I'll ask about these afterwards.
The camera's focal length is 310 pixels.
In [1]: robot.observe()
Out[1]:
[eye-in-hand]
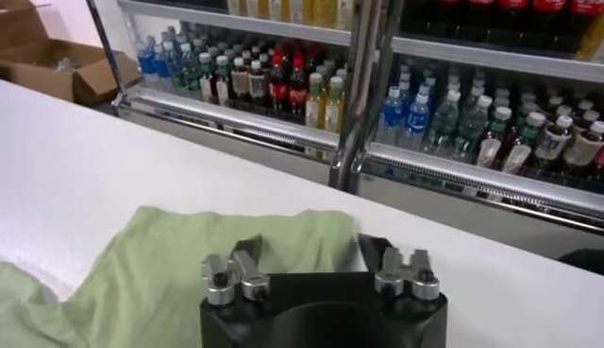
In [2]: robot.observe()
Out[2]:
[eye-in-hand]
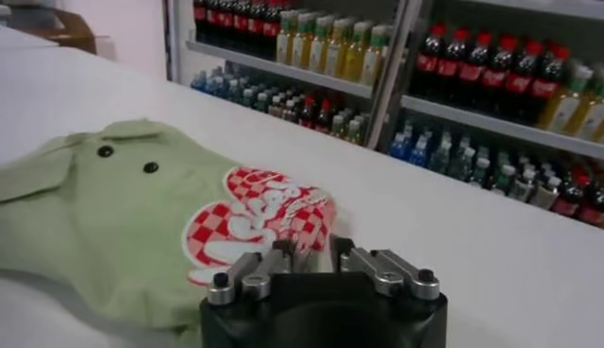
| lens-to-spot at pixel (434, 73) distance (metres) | 1.050 |
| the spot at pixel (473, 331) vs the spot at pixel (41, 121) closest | spot at pixel (473, 331) |
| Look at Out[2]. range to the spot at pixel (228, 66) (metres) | 1.691 |
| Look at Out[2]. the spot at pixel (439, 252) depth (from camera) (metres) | 0.308 |
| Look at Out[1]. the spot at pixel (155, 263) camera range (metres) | 0.216 |
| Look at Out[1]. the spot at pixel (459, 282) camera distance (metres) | 0.213 |
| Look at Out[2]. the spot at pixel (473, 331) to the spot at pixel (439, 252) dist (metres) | 0.083 |
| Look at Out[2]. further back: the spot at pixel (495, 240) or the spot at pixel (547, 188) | spot at pixel (547, 188) |
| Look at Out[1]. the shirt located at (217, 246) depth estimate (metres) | 0.229 |
